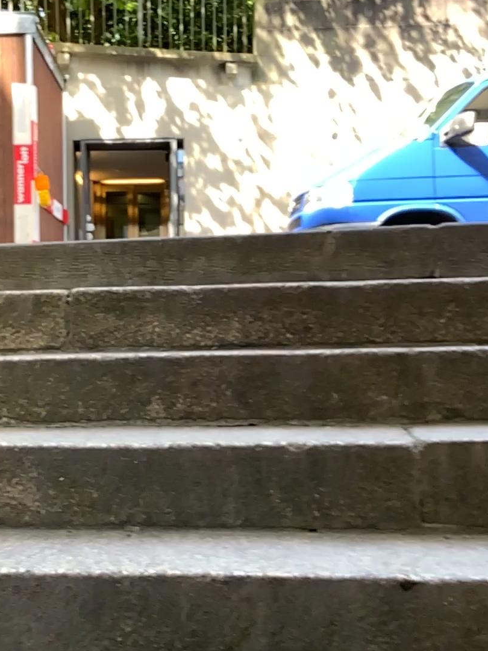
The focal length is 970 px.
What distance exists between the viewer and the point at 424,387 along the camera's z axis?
85.1 inches

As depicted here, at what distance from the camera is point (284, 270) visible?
2757 mm

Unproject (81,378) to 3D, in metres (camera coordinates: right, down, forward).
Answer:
(-0.38, 0.13, 2.27)

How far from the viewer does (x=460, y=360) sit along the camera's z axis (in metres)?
2.18

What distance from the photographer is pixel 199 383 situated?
223cm

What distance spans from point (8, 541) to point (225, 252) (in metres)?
1.30

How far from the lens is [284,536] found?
70.3 inches

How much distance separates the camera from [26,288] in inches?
104

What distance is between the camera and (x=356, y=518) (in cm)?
184

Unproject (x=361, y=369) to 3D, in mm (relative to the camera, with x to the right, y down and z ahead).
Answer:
(262, 99, 2194)

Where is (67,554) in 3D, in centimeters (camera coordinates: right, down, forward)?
(-31, 41, 170)

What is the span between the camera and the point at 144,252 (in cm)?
283

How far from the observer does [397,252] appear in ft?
8.95
